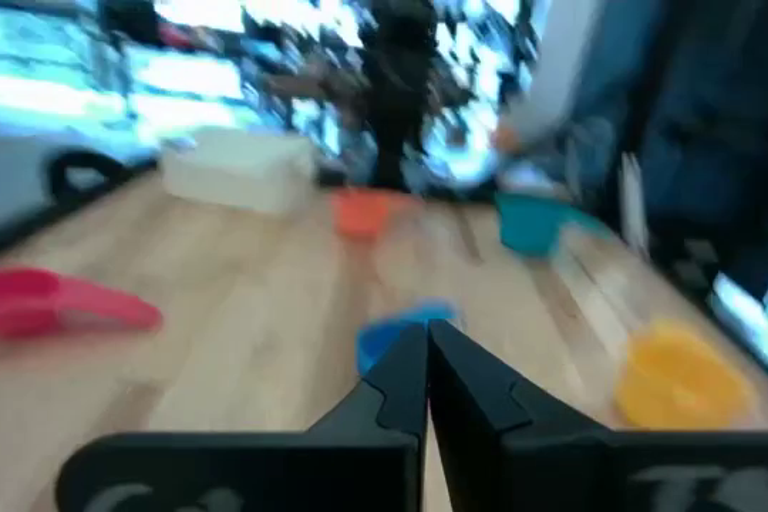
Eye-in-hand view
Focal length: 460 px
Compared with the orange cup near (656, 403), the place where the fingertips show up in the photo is higher.
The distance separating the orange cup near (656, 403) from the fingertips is 284 millimetres.
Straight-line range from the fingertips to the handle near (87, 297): 347 millimetres.
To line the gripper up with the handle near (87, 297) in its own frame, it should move 242 millimetres to the left and 95 millimetres down.
